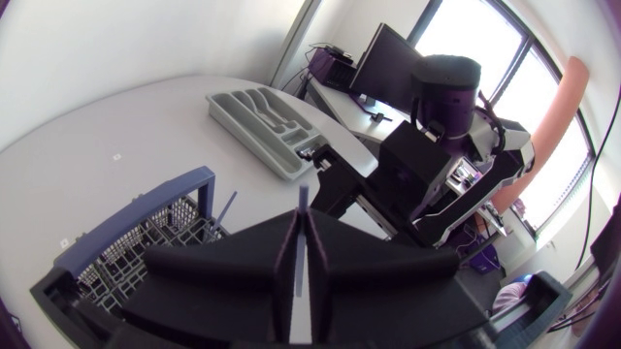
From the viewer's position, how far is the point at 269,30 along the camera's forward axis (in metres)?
1.03

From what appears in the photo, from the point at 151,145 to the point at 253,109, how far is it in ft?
1.17

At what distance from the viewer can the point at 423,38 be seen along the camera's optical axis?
1726mm

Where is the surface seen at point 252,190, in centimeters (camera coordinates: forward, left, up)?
(48.8, 11.0, -7.4)

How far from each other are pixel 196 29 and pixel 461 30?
234.6 cm

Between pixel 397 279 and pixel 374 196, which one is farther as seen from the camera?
pixel 374 196

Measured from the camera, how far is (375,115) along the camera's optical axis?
4.291ft

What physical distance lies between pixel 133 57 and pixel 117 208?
0.49m

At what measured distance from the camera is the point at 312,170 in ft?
2.13

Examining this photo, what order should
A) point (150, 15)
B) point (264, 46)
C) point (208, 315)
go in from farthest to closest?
1. point (264, 46)
2. point (150, 15)
3. point (208, 315)

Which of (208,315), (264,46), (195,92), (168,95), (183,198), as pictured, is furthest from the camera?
(264,46)

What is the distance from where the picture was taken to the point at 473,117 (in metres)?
0.15

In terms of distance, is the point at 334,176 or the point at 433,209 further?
the point at 433,209

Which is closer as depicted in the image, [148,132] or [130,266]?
[130,266]

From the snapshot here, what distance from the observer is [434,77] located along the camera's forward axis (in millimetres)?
136

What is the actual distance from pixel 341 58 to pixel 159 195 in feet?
4.59

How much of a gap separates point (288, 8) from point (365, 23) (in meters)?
1.19

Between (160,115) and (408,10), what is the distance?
2257 millimetres

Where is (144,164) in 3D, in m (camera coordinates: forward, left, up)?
(0.391, 0.342, -0.013)

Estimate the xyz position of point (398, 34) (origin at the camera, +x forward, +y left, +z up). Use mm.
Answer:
(1050, -567, 724)

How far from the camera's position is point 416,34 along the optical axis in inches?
67.27

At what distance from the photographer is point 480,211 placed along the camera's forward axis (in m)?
1.22

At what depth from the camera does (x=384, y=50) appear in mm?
1104
